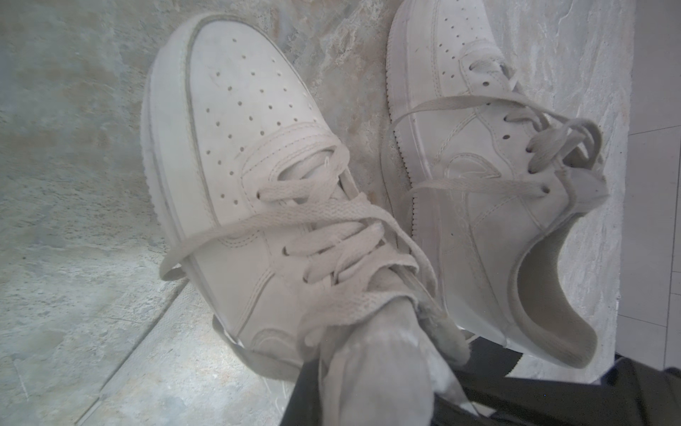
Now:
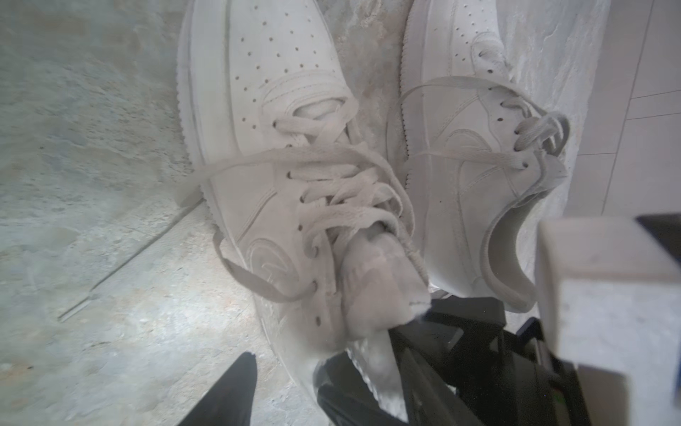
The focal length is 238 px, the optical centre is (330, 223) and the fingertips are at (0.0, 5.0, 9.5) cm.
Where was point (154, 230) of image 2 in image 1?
[140, 316]
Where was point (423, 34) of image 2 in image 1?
[405, 58]
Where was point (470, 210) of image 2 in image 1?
[486, 246]
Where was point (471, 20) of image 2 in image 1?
[454, 33]
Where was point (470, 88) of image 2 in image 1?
[465, 107]
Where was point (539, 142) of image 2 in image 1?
[560, 160]
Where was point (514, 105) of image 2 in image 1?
[521, 119]
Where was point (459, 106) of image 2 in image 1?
[456, 127]
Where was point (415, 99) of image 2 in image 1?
[407, 125]
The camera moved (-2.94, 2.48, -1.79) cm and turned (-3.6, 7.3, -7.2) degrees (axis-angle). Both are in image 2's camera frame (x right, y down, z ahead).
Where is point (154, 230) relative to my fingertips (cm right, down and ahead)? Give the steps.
Match in image 1: (140, 316)
Lens distortion: small
Corrected for the turn = (140, 316) rotated by (3.6, -7.3, 7.2) degrees = (78, 281)
Disparity in x = 78 - 154 = -76 px
Pixels from centre = 78 - 330 = -252 px
Depth = (focal length × move right - pixels from centre × move ahead) / disparity = (238 × (-2.94) - (-252) × (-1.79)) / (-76) = (-699.72 - 451.08) / (-76) = -1150.8 / (-76) = 15.1 cm
Right of the camera = (x - centre x) × depth / focal length = (154 - 330) × 15.1 / 238 = -11.2 cm
Down from the camera = (y - centre y) × depth / focal length = (230 - 223) × 15.1 / 238 = 0.4 cm
From the fingertips = (right, down, depth) - fingertips = (-11.2, 0.4, 15.1) - (0.0, 5.0, 9.5) = (-11.2, -4.6, 5.6) cm
Between the fingers? no
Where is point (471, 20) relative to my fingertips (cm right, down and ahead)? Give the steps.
Match in image 1: (454, 33)
Lens distortion: small, but non-square pixels can throw off triangulation
Depth by eye ≈ 18.8 cm
Right of the camera ≈ 11.1 cm
Down from the camera ≈ -15.0 cm
From the fingertips = (right, down, depth) - fingertips = (11.1, -15.0, 18.8) - (0.0, 5.0, 9.5) = (11.1, -20.0, 9.3) cm
Between the fingers? no
